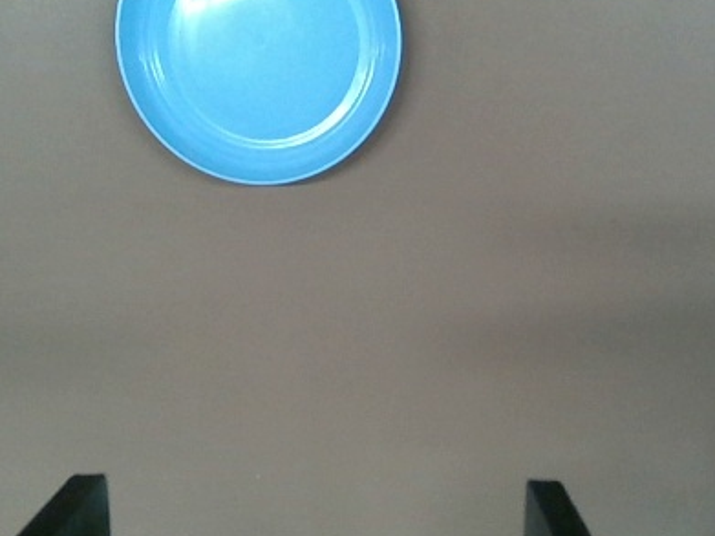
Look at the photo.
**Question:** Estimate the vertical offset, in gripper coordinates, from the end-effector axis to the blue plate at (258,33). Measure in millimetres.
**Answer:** up: 165

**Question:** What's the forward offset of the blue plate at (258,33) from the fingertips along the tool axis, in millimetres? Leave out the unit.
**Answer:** 362

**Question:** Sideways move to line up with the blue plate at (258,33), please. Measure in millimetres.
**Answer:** left: 65

